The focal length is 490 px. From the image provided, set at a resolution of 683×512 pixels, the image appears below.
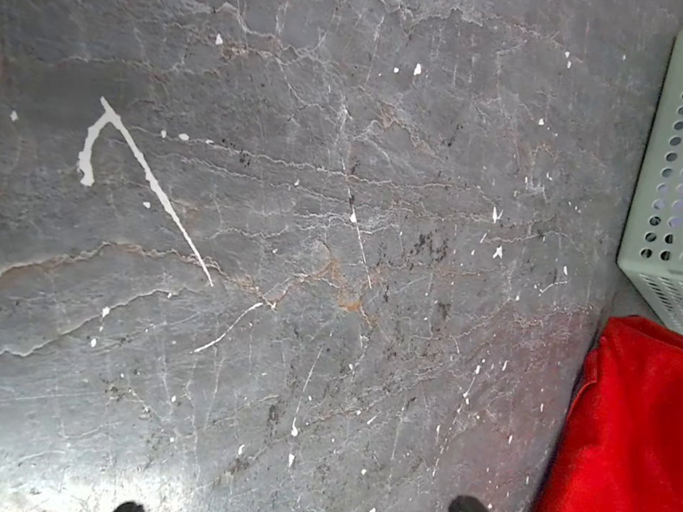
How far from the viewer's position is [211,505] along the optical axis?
19.0 centimetres

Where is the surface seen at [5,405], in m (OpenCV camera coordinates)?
(-0.098, 0.041, 0.134)

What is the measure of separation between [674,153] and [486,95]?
11.25 inches

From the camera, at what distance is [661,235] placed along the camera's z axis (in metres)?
0.461

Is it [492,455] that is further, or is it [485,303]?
[492,455]

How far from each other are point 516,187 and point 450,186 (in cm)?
7.6

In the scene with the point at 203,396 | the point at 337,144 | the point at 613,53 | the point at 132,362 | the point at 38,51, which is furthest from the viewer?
the point at 613,53

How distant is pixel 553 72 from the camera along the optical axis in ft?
1.129

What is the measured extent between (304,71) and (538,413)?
12.98 inches

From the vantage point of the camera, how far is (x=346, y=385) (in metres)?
0.238

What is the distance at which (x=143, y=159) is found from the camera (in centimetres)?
15.3

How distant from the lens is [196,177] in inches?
6.59

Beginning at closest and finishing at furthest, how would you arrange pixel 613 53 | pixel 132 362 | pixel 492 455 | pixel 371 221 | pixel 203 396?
pixel 132 362 < pixel 203 396 < pixel 371 221 < pixel 492 455 < pixel 613 53

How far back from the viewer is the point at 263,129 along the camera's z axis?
7.26 inches

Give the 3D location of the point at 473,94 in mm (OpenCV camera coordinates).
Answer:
(72, -84, 280)

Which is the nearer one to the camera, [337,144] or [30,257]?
[30,257]

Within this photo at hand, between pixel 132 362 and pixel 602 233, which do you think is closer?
pixel 132 362

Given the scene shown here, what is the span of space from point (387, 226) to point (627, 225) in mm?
341

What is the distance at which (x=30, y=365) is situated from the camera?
0.449 ft

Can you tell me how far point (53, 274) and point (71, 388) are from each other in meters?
0.035

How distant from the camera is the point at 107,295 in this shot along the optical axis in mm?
151

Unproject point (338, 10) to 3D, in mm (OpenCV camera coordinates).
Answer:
(-2, -95, 203)

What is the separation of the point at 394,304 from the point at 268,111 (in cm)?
11.6
